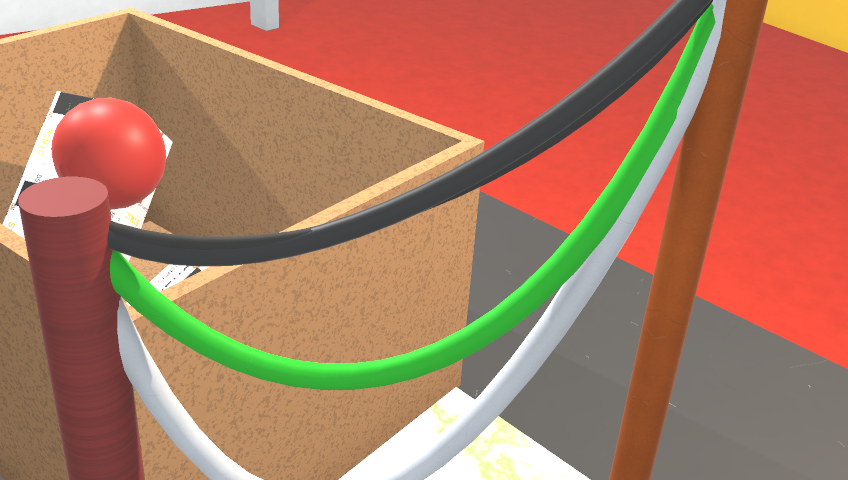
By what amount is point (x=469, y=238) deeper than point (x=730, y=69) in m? ~0.408 m
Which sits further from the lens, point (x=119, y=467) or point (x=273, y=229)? Point (x=273, y=229)
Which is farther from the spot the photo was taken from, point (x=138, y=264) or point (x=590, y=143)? Point (x=590, y=143)
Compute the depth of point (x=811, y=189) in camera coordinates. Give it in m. ~2.937 m
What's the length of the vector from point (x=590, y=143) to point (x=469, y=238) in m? ~2.504 m
